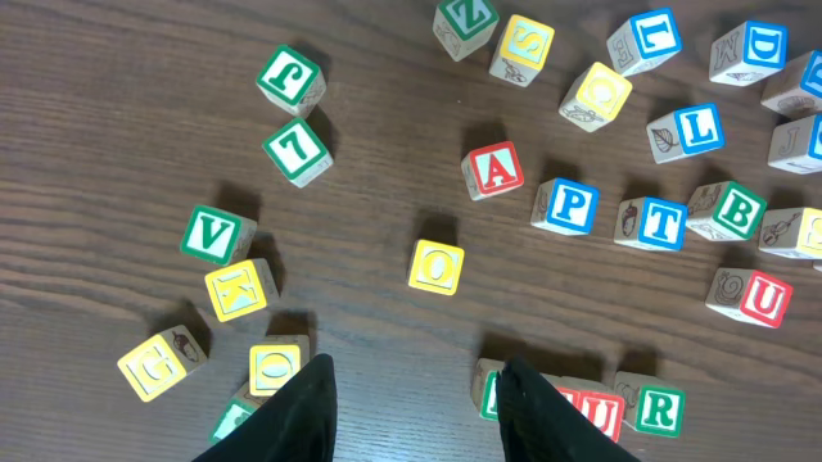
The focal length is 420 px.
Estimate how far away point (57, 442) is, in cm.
26.7
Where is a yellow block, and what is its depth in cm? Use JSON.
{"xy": [438, 257], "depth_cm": 25.8}
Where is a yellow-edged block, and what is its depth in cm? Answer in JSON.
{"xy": [240, 284], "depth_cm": 24.9}
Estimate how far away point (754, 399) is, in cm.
29.9
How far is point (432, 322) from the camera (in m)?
0.286
